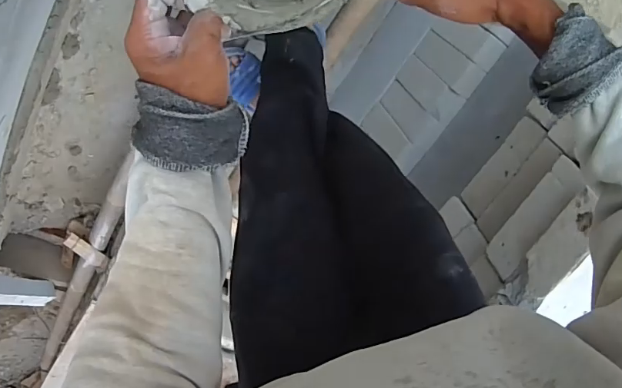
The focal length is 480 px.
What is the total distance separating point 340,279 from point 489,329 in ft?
0.813

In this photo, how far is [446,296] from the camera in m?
0.492

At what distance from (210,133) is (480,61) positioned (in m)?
0.775

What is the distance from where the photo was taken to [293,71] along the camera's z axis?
76.0 cm

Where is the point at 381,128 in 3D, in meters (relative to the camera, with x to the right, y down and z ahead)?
(0.170, -0.158, 1.125)

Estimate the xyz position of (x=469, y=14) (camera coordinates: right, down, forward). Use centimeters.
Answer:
(12.4, -13.9, 33.4)

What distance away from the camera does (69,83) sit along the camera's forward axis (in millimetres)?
1096

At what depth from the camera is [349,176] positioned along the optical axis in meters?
0.614

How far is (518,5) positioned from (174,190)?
0.296 metres

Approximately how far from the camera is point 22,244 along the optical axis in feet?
4.234

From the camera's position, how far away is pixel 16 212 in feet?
4.156

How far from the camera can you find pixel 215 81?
0.310 m

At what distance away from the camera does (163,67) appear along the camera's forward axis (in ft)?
1.002

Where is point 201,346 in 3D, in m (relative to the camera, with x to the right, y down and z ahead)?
(-0.082, 0.116, 0.341)

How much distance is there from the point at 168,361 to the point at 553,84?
362 millimetres

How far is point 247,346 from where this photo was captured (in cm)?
49.9
